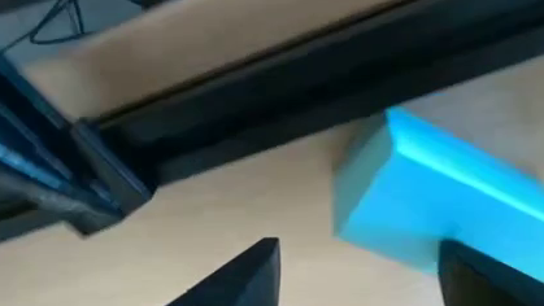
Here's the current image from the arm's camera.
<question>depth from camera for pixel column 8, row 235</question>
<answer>13.4 centimetres.</answer>
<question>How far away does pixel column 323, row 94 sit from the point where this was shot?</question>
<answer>10.0 centimetres.</answer>
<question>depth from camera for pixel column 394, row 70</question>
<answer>9.5 centimetres.</answer>
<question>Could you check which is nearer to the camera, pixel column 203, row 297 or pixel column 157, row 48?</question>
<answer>Pixel column 203, row 297.</answer>
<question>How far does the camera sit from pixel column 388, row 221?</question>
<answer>10.1 centimetres.</answer>
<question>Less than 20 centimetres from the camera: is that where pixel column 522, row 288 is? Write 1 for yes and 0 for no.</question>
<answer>1</answer>
